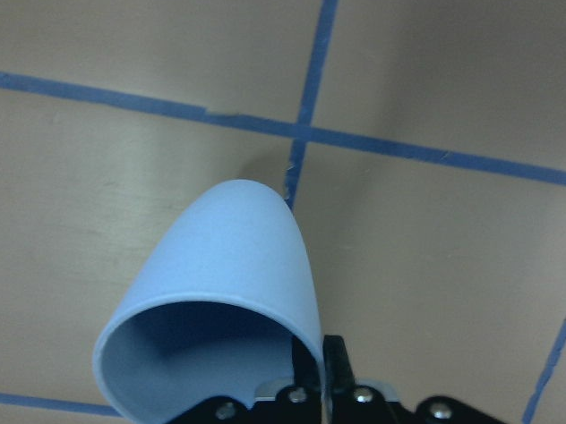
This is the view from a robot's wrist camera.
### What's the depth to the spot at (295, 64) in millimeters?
Around 266 mm.

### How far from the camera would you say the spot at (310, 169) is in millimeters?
About 286 mm from the camera.

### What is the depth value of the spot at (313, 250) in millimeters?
It's about 303 mm away.

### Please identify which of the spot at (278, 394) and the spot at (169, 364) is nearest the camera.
That would be the spot at (278, 394).

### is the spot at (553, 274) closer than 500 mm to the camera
yes

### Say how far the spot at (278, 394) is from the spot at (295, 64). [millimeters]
Roughly 210 mm in a straight line.

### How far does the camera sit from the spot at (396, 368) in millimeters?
I'd estimate 335 mm.

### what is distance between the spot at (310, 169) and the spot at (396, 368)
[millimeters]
They're about 179 mm apart.

